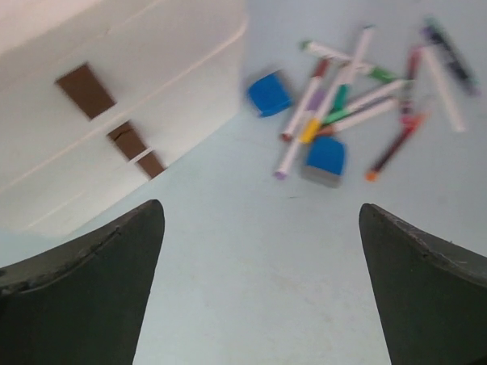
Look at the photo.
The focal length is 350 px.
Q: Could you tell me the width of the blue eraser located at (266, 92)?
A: 4.1 cm
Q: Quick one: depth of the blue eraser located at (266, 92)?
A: 41.1 cm
